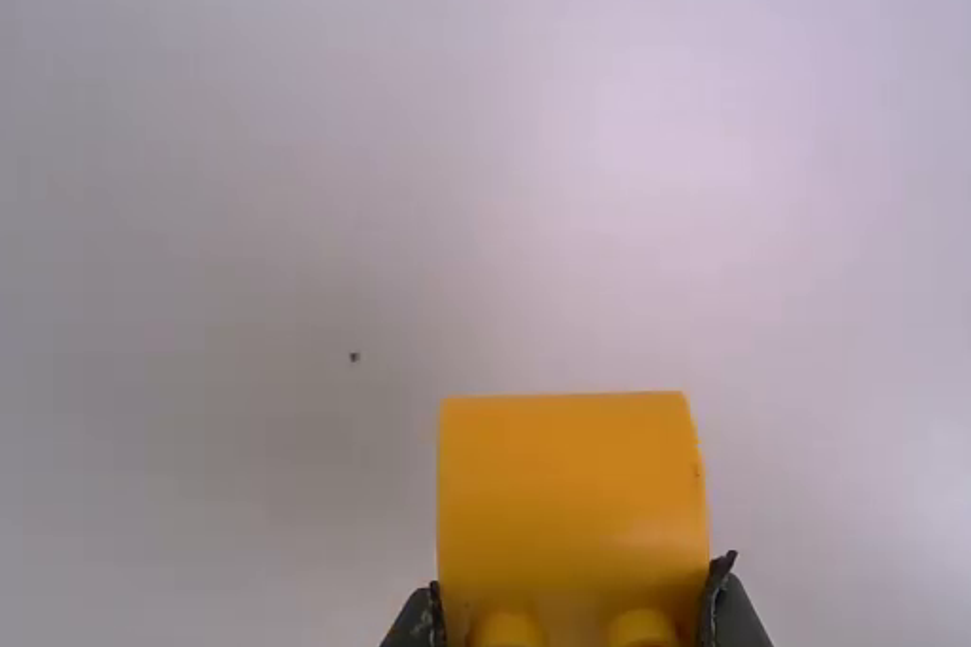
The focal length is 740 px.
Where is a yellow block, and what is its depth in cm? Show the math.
Pixel: (573, 522)
Endpoints: (443, 594), (702, 587)
Apparent size = sqrt((702 - 443)**2 + (594 - 587)**2) = 259 px
True size ~ 2.8 cm
Distance = focal length * true size / apparent size = 740 * 2.8 / 259 = 8.0 cm
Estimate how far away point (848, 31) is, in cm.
17.6
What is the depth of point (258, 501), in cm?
19.6
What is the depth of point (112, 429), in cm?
18.7
